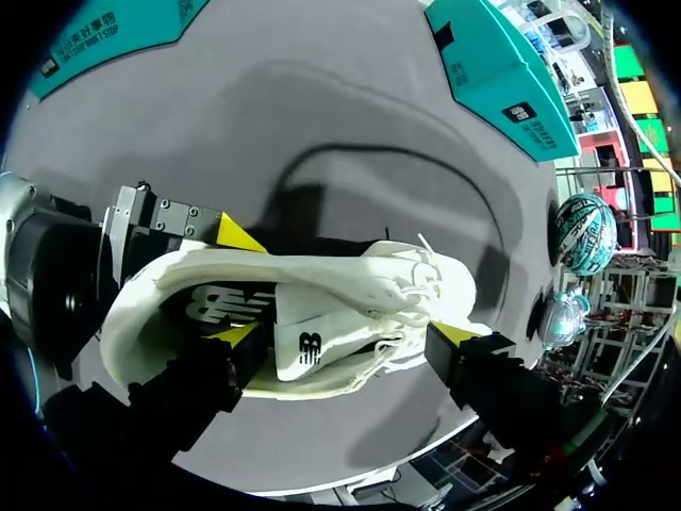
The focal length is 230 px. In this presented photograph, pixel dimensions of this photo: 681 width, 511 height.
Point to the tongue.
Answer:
(310, 348)

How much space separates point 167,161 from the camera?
14.2 centimetres

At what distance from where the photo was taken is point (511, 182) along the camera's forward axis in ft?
1.078

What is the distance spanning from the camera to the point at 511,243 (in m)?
0.326

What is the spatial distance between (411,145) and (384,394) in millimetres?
299

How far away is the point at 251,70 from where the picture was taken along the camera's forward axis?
0.165 metres

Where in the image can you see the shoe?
(351, 279)

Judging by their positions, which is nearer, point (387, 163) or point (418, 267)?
point (418, 267)

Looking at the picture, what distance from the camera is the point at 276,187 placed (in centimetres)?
18.1

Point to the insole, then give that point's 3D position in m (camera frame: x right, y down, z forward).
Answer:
(218, 308), at (-0.079, 0.040, 0.121)

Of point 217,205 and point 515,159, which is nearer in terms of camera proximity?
point 217,205

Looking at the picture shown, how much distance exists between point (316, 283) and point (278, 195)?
0.106 meters

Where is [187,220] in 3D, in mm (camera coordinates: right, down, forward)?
(-95, -15, 112)

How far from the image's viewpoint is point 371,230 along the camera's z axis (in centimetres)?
21.6

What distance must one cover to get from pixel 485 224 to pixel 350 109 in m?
0.247

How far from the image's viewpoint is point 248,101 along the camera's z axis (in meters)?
0.167

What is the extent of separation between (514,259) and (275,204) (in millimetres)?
408

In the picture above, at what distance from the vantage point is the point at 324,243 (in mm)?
198

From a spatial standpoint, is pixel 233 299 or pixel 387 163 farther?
pixel 387 163

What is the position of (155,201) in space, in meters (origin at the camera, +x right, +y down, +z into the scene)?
(-0.116, -0.027, 0.100)
